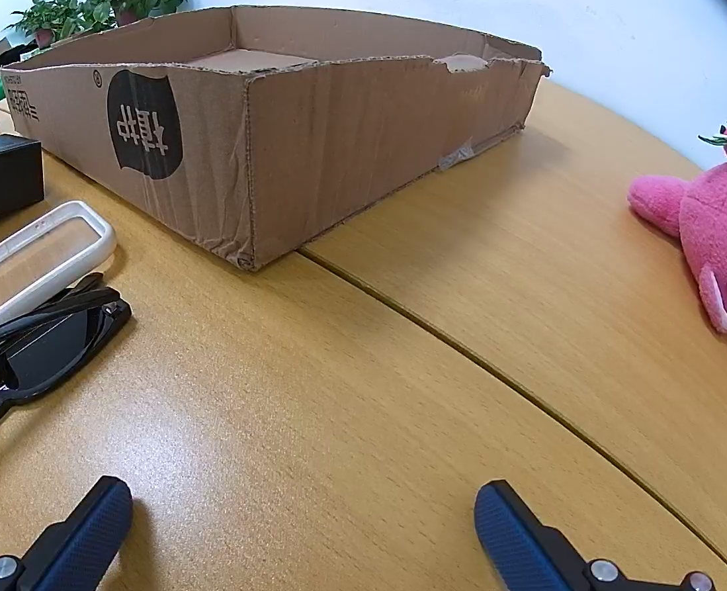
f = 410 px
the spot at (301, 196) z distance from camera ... 6.2 inches
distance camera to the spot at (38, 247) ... 6.7 inches
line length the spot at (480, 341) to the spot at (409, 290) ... 1.4 inches
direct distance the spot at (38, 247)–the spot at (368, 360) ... 7.4 inches
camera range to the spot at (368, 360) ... 5.6 inches
